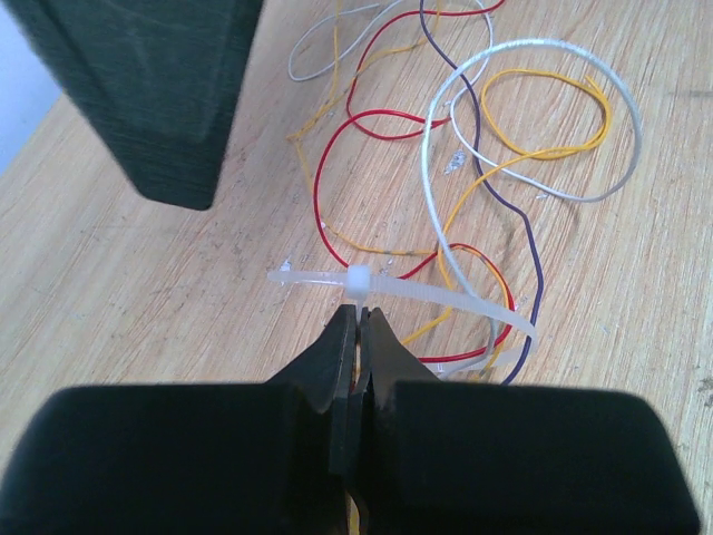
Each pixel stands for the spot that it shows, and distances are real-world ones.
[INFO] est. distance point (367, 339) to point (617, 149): 18 cm.
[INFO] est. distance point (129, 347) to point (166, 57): 26 cm.
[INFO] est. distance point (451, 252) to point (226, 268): 15 cm.
